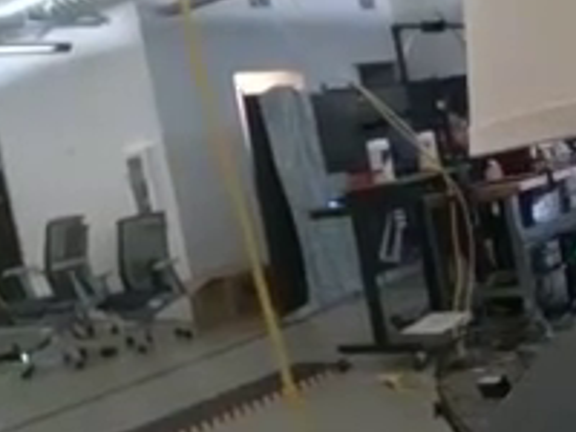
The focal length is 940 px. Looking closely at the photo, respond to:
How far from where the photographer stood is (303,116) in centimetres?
556.7

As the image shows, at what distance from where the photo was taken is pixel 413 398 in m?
4.27

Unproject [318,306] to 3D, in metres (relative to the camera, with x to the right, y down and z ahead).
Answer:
(0.202, 0.543, 5.712)

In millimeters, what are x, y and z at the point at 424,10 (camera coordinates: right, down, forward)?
(875, -1315, 5905)

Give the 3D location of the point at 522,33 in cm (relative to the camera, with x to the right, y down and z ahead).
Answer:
(11.0, -8.6, 42.7)

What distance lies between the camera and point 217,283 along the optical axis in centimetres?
625.5

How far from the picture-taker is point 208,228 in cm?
626.2

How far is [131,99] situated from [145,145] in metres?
0.30

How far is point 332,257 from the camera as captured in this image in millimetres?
5639

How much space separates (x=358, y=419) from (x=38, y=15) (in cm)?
329.3

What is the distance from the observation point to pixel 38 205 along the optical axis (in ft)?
20.33

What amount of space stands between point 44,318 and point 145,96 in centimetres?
149.6

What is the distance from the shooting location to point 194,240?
20.530 feet

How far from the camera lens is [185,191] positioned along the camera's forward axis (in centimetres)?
625.0

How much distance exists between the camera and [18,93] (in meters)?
6.17
